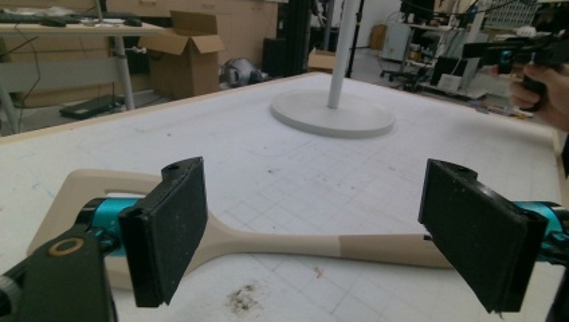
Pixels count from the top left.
> depth from camera for the spatula seen at 282,243
In meters, please. Reply in plain English.
The depth of the spatula seen at 282,243 is 0.22 metres.
> what depth is point 101,52 at
In meters, please. Reply in plain English.
The depth of point 101,52 is 2.16 metres.
> Taking depth into account, what's the distance between point 495,124 and the spatula seen at 282,243, in meters? Reply in plain English.
Taking depth into account, point 495,124 and the spatula seen at 282,243 are 0.52 metres apart.
> Tell me how far into the scene point 94,212 sits, measured from the camera. In meters, please. Reply in plain English.
Point 94,212 sits 0.08 metres from the camera.
